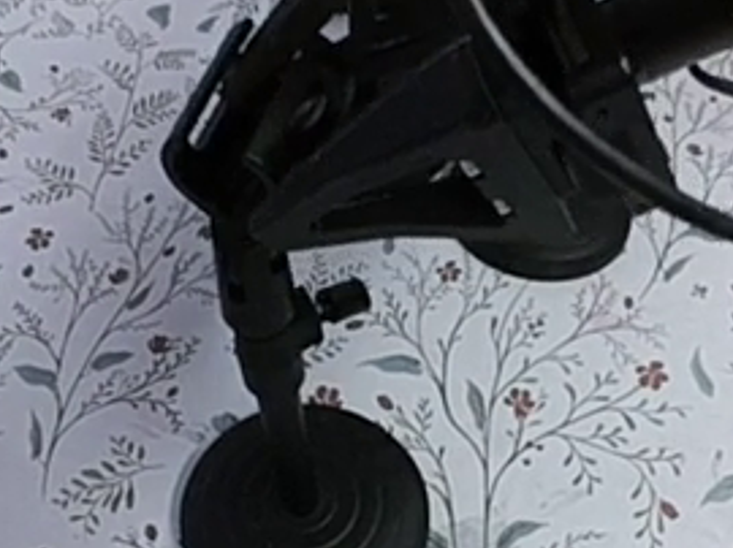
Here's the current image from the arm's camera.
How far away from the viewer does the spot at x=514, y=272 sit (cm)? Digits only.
50
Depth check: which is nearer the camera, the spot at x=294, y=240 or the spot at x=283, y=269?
spot at x=294, y=240
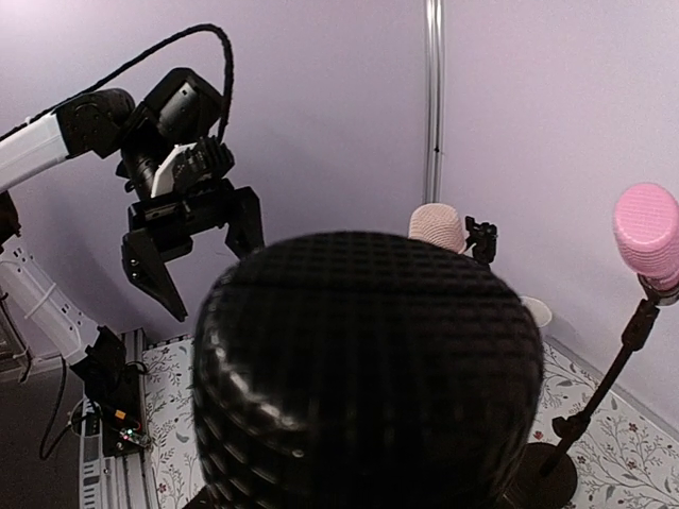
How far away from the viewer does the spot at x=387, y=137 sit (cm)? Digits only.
77
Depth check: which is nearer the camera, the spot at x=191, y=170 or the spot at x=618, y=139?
spot at x=191, y=170
